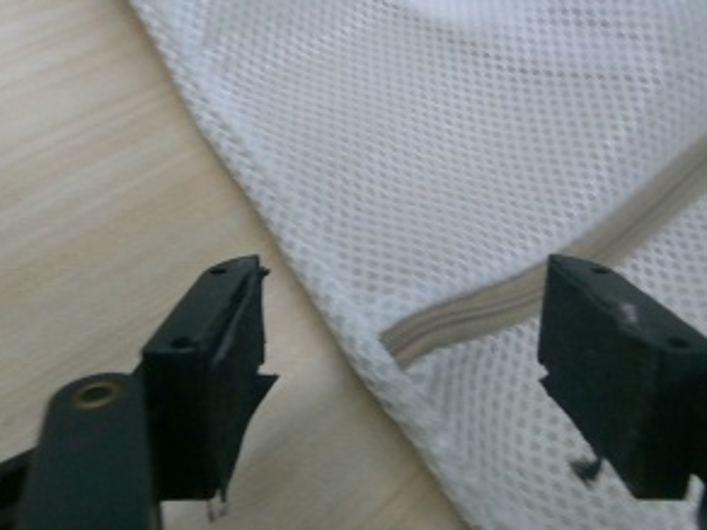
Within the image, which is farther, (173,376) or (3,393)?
(3,393)

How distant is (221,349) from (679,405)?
0.063 m

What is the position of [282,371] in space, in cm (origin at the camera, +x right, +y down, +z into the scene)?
(-1.8, 2.7, 13.6)

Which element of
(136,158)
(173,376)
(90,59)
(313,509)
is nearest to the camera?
(173,376)

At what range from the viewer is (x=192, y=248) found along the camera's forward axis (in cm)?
15.1

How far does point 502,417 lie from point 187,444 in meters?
0.088

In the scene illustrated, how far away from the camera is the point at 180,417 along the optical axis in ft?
0.228

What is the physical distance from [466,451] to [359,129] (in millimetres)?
110

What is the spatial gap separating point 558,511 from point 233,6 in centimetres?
20.0

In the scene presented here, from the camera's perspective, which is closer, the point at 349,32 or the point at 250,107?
the point at 250,107

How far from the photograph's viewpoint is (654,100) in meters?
0.192

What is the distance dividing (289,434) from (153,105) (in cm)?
12.0

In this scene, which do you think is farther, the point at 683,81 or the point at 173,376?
the point at 683,81

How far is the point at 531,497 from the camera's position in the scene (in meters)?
0.124

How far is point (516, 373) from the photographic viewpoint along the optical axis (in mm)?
139

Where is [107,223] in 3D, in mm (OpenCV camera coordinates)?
(-71, -12, 152)

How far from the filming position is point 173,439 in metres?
0.070

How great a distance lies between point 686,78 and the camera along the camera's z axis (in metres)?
0.198

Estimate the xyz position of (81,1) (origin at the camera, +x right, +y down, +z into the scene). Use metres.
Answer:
(-0.107, -0.103, 0.203)

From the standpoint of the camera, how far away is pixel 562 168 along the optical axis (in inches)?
7.02

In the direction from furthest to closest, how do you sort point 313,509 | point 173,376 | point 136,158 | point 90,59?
point 90,59, point 136,158, point 313,509, point 173,376

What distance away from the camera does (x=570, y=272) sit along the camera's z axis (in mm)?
91

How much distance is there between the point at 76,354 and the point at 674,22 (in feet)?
0.811
